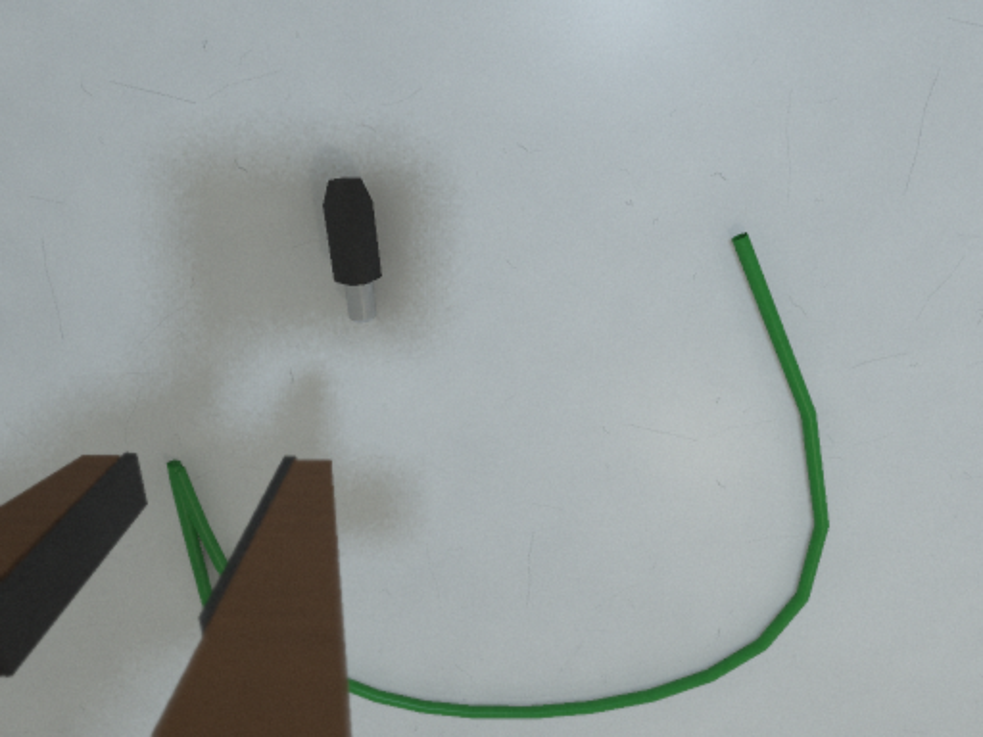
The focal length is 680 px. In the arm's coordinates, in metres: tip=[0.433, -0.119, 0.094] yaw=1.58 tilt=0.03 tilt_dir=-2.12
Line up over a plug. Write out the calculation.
Plug: at (354, 244)
Going straight down, the gripper lands at: (359, 287)
Error right in the image ≈ 0.000 m
Error up in the image ≈ 0.014 m
Image right, in the arm's axes = (cos(yaw), sin(yaw)) = (cos(1.58), sin(1.58)) = (-0.009, 1.000)
Image up, in the arm's axes = (-sin(yaw), cos(yaw)) = (-1.000, -0.009)
Move = error right × image right + error up × image up = 0.000 × (-0.009, 1.000) + 0.014 × (-1.000, -0.009) = (-0.014, 0.000) m
New position = tip + move = (0.433, -0.119) + (-0.014, 0.000) = (0.419, -0.119) m
Distance to move = √((-0.014)² + 0.000²) = 0.014 m
Lined up to begin with (within 0.02 m)? 0.014 < 0.02, so yes
